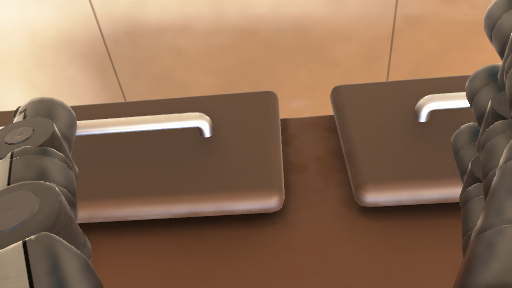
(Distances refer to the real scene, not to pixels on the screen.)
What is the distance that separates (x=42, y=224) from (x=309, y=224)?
11.27 inches

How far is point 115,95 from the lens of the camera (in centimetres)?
91.8

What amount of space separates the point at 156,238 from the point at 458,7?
73.7cm

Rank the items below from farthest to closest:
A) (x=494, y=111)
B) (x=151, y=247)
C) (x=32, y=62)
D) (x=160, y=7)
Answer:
1. (x=32, y=62)
2. (x=160, y=7)
3. (x=151, y=247)
4. (x=494, y=111)

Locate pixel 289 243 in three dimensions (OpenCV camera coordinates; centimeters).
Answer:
(2.8, 8.5, 33.7)

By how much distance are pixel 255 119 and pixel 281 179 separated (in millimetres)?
91

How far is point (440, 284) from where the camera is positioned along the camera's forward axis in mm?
295

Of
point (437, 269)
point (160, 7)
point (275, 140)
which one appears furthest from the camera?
point (160, 7)

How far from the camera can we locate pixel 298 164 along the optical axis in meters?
0.41

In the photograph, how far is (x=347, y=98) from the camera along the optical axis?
1.431 ft

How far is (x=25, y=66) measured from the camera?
875 millimetres

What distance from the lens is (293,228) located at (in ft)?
1.15

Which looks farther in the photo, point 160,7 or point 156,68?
point 156,68

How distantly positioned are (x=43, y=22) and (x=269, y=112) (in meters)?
0.63

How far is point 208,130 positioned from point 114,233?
128 millimetres

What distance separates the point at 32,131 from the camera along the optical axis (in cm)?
11.5

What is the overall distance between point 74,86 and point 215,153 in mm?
657

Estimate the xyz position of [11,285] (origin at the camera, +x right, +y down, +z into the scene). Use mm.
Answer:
(-45, 26, 73)

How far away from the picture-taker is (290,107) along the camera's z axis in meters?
0.93

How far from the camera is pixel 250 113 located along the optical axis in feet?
1.42

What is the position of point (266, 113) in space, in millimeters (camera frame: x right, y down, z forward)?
(11, -33, 429)

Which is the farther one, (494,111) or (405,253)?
(405,253)
